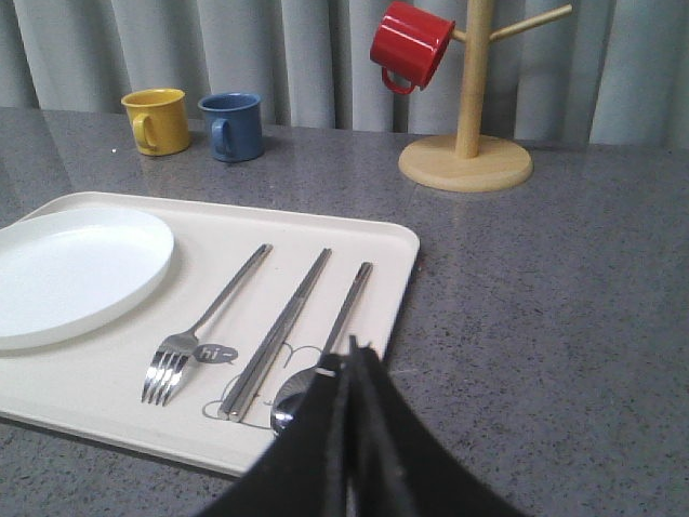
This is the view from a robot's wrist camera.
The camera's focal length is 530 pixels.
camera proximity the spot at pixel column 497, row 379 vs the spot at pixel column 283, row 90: The spot at pixel column 497, row 379
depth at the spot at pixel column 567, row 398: 317 mm
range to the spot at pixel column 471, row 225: 495 mm
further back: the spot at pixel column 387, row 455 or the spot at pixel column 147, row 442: The spot at pixel column 147, row 442
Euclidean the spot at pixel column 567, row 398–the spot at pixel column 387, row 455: 277 mm
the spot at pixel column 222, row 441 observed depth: 298 mm
